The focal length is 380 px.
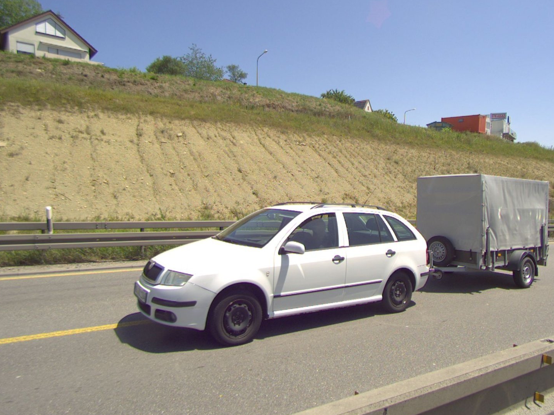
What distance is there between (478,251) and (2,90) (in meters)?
19.1

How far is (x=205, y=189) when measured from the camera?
15.5 m

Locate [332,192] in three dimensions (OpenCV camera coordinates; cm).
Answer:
(276, -70, 1859)

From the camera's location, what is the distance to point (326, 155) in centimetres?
2222

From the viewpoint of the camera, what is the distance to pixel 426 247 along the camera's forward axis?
5499mm

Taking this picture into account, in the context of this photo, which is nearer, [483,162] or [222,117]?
[222,117]

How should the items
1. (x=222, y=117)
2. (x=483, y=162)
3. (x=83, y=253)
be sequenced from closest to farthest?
(x=83, y=253)
(x=222, y=117)
(x=483, y=162)

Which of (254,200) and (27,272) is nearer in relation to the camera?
(27,272)

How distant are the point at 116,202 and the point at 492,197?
447 inches

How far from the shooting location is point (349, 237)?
545cm

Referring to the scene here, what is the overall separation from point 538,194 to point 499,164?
29.3 meters

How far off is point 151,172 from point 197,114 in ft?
22.0

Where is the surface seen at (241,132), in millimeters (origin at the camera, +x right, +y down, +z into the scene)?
(-1985, -4040, 21240)

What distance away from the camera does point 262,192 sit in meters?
16.6

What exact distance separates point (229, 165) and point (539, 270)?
1303cm

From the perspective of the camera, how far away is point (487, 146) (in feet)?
121

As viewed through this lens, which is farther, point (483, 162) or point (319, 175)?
point (483, 162)

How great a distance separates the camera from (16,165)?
1329 cm

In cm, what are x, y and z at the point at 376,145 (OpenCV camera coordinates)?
(708, -419, 2659)

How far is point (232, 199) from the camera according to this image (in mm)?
15498

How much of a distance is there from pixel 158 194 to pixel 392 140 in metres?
20.0

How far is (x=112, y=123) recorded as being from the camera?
17.4 meters

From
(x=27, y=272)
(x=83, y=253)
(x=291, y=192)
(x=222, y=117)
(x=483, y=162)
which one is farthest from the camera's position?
(x=483, y=162)
